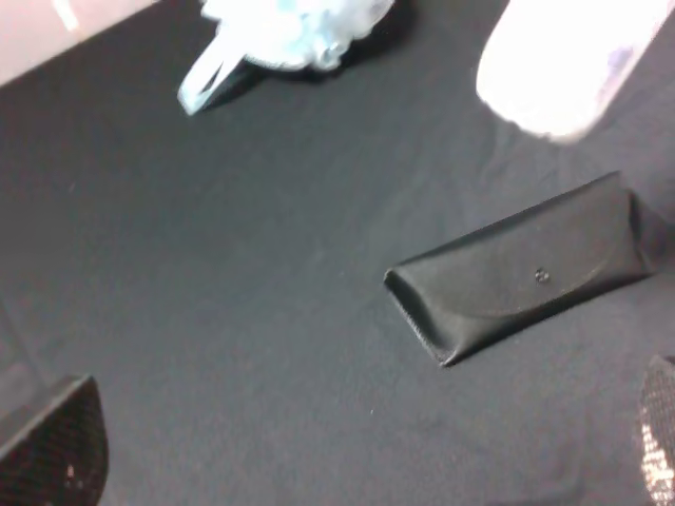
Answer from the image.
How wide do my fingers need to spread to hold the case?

Close to 7 centimetres.

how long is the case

I'd guess 18 centimetres.

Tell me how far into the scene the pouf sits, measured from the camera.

That's 48 centimetres.

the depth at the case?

I'd say 42 centimetres.

